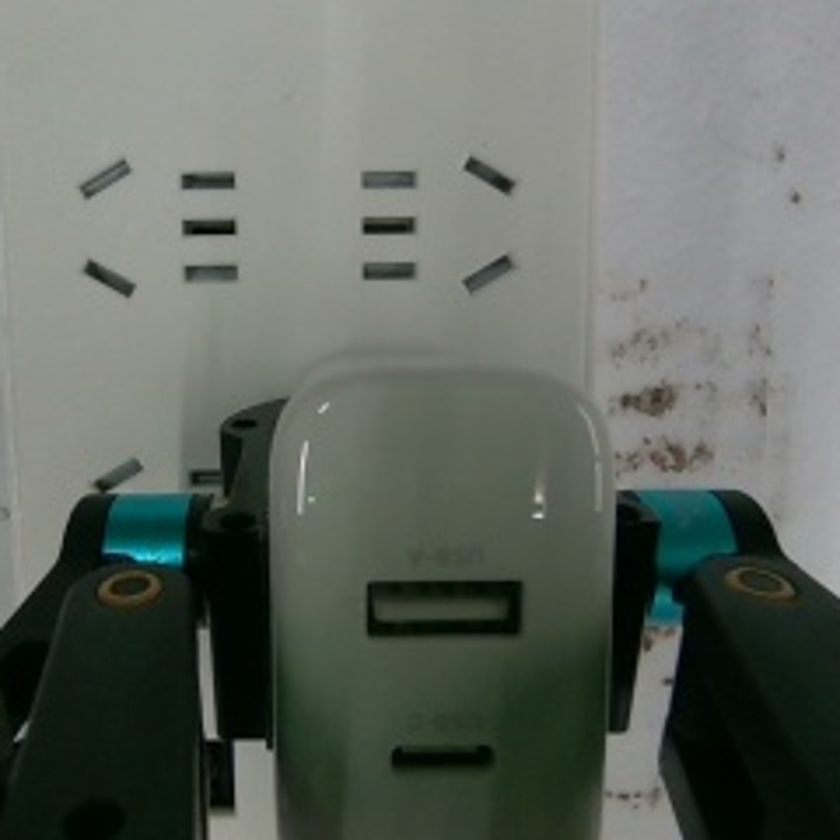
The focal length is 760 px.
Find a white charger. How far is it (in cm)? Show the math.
Pixel: (442, 579)
Opposite edges: (271, 603), (610, 603)
Size in pixels = 610 − 271 = 339 px
Physical size ≈ 3.2 cm
Depth = focal length × physical size / size in pixels = 760 × 3.2 / 339 = 7.2 cm
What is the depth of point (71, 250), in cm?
10.6
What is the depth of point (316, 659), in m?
0.07
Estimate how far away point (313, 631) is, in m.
0.07
